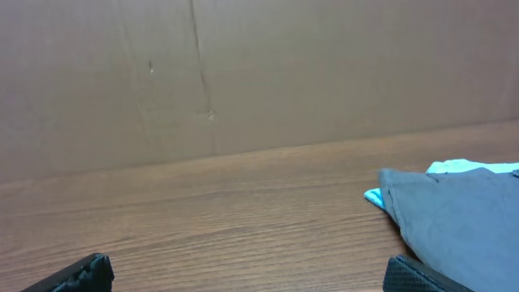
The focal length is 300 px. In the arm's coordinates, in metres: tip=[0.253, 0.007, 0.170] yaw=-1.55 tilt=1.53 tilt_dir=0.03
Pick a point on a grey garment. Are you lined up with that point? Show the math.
Grey garment: at (466, 213)
Spot straight below the gripper: below the picture
Error right in the picture ≈ 0.213 m
Error up in the picture ≈ 0.186 m
Picture right, in the arm's axes = (cos(yaw), sin(yaw)) = (cos(-1.55), sin(-1.55)) = (0.021, -1.000)
Picture up, in the arm's axes = (-sin(yaw), cos(yaw)) = (1.000, 0.021)
Move = error right × picture right + error up × picture up = 0.213 × (0.021, -1.000) + 0.186 × (1.000, 0.021) = (0.190, -0.209) m
New position = tip + move = (0.253, 0.007) + (0.190, -0.209) = (0.443, -0.202) m
Length of the move = √(0.190² + (-0.209)²) = 0.282 m
Lined up (within 0.02 m)? 0.282 ≥ 0.02, so no
